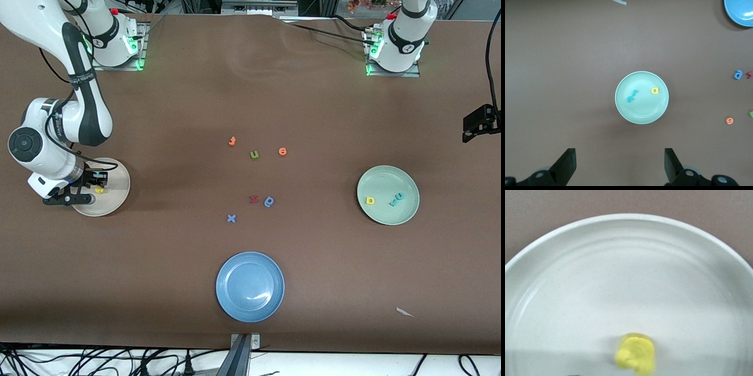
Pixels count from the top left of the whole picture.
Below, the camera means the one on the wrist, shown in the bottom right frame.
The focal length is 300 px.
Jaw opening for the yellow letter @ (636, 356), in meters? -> I'd estimate 0.028 meters.
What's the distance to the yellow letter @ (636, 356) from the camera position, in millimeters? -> Somewhere near 203 millimeters.
